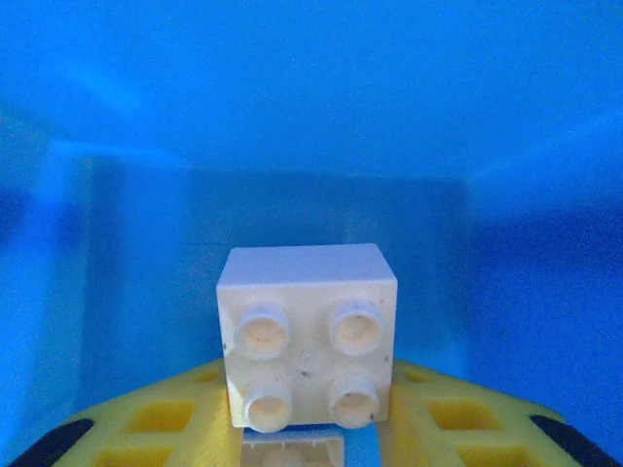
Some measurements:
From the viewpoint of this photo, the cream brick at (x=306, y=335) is 7.3 centimetres away.
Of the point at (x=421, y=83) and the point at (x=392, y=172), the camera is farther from the point at (x=392, y=172).
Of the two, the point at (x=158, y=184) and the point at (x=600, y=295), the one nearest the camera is the point at (x=600, y=295).
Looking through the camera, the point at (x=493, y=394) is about 7.0 centimetres away.
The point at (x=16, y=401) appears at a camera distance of 9.4 centimetres.
